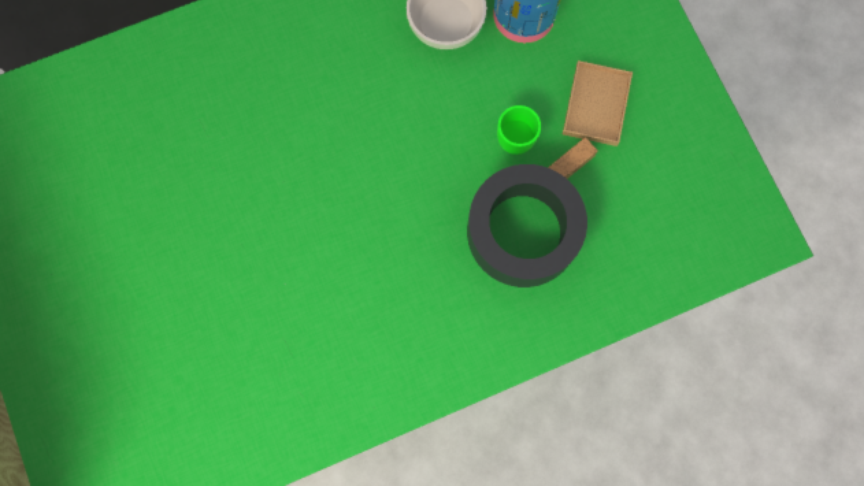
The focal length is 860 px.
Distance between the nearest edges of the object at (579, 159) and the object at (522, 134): 28 mm
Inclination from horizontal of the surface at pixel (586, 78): 0°
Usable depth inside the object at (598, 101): 8 mm
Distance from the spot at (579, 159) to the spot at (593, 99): 78 mm
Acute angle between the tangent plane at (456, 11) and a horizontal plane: 0°
